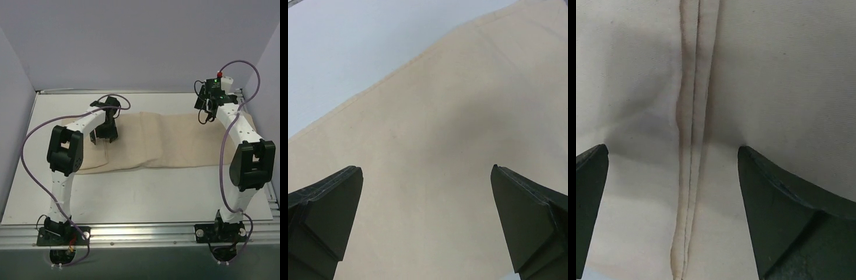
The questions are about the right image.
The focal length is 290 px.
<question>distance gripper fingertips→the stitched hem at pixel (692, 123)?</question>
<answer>0.7 inches</answer>
